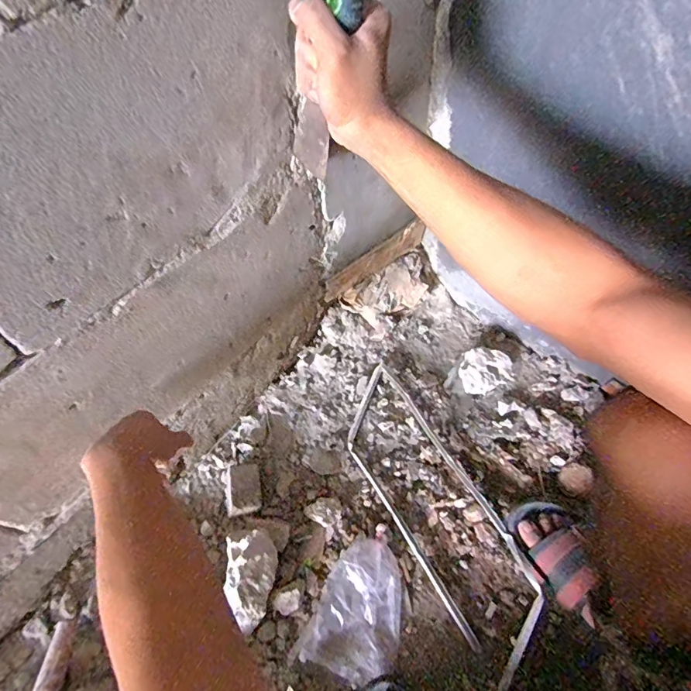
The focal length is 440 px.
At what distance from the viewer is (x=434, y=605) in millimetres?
581

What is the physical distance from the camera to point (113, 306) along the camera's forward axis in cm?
38.7

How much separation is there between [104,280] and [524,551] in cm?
60.0

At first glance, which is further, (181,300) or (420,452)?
(420,452)

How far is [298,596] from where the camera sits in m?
0.571

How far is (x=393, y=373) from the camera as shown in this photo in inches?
29.19

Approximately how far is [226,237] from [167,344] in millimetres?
131

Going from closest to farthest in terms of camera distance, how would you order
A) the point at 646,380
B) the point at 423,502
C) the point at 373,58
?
1. the point at 646,380
2. the point at 373,58
3. the point at 423,502

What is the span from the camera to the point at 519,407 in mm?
705

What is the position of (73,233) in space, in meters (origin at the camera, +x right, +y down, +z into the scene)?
(-0.202, -0.083, 0.324)

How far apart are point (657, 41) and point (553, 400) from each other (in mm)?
492

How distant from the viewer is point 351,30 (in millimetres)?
306

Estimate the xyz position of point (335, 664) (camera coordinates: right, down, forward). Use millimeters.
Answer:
(-13, 393, 538)

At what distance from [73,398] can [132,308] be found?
0.326ft

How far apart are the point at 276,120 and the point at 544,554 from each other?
621 mm

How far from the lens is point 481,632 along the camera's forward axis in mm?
562

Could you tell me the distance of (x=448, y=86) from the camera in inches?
21.60

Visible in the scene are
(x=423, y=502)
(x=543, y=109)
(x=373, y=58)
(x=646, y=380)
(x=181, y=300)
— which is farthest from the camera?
(x=423, y=502)

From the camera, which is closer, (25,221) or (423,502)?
(25,221)

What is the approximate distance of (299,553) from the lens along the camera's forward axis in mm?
601

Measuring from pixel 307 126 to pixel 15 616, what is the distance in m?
0.648

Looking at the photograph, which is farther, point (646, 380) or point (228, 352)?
point (228, 352)

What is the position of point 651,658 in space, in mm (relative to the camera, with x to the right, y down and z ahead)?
(343, 349, 488)
